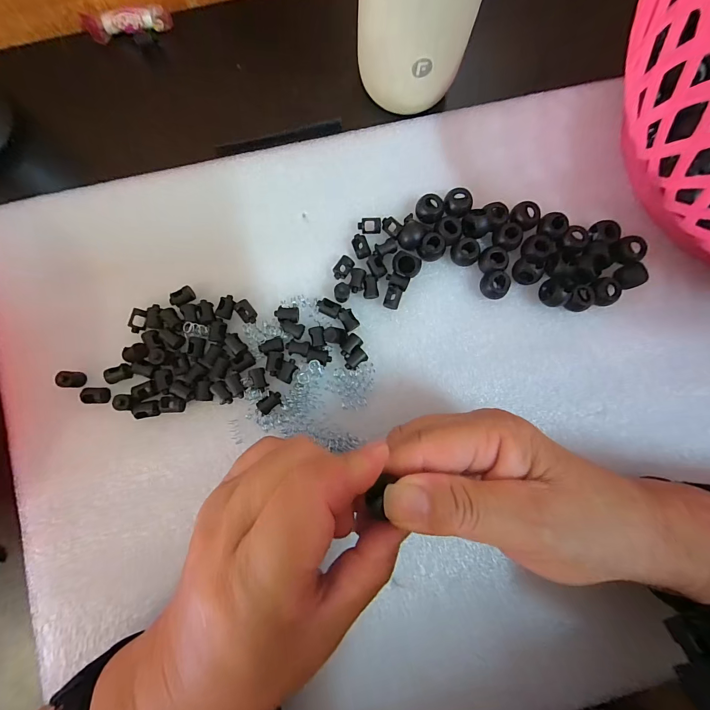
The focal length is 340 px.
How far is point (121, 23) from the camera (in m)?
0.230
